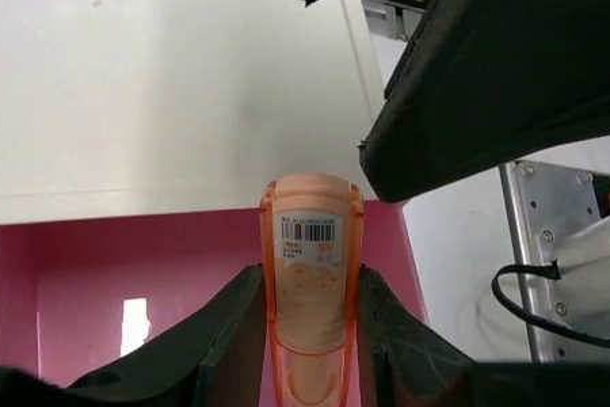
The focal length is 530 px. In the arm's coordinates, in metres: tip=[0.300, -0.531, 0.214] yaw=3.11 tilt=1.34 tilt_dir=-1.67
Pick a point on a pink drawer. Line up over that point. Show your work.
Pink drawer: pixel (63, 276)
Where the gripper would land: (307, 281)
Error right in the image ≈ -0.083 m
Error up in the image ≈ 0.027 m
Image right, in the arm's axes = (cos(yaw), sin(yaw)) = (cos(3.11), sin(3.11)) = (-1.000, 0.032)
Image up, in the arm's axes = (-sin(yaw), cos(yaw)) = (-0.032, -1.000)
Move = error right × image right + error up × image up = -0.083 × (-1.000, 0.032) + 0.027 × (-0.032, -1.000) = (0.082, -0.030) m
New position = tip + move = (0.300, -0.531) + (0.082, -0.030) = (0.382, -0.561) m
Length of the move = √(0.082² + (-0.030)²) = 0.087 m
Already lined up (within 0.02 m)? 0.087 ≥ 0.02, so no
